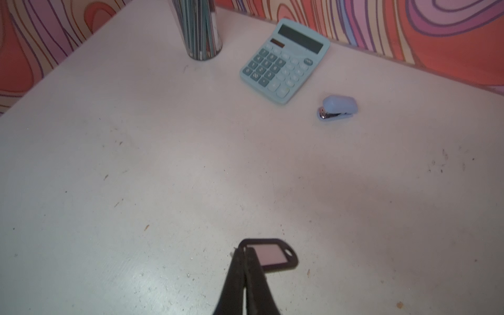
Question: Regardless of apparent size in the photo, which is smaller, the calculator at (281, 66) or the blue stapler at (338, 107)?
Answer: blue stapler

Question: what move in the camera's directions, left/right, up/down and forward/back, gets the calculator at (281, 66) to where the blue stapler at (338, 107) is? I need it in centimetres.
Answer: right 9.1 / down 8.9 / back 4.5

